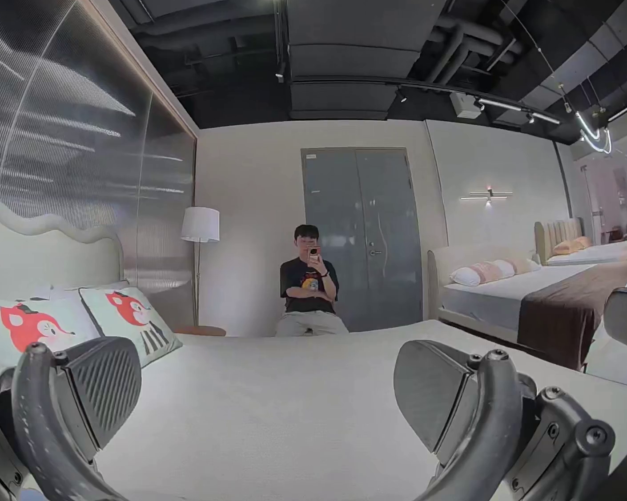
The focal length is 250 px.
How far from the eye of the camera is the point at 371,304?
3029 mm

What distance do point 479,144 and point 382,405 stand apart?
13.604ft

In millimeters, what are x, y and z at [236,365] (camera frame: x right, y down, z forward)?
(-297, 480, 939)

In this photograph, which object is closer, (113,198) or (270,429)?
(270,429)

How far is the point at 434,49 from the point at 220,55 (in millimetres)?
3046

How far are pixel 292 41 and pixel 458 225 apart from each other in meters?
2.983

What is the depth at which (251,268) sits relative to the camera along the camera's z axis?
2.881m

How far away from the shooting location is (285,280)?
6.407ft

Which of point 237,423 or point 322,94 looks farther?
point 322,94

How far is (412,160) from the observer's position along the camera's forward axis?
3160mm

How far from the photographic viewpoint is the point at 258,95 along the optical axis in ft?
9.922

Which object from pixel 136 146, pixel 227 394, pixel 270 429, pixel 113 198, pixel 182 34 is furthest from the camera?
pixel 182 34

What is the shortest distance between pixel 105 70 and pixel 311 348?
2.202m

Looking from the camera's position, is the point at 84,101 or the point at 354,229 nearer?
the point at 84,101

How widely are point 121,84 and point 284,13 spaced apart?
4.633 ft

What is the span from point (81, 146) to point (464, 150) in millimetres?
4387

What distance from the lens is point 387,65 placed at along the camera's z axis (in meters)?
2.063

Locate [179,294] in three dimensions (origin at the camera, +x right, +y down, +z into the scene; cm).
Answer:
(-132.8, 47.3, 229.2)

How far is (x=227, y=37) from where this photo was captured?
228.0 cm

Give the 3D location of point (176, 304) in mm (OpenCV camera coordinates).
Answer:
(-1313, 562, 2200)

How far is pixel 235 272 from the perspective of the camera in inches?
112.40

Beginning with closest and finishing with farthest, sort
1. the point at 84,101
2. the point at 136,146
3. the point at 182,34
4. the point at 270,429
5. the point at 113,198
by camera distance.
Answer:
the point at 270,429
the point at 84,101
the point at 113,198
the point at 136,146
the point at 182,34

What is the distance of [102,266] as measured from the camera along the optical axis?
110.1 centimetres
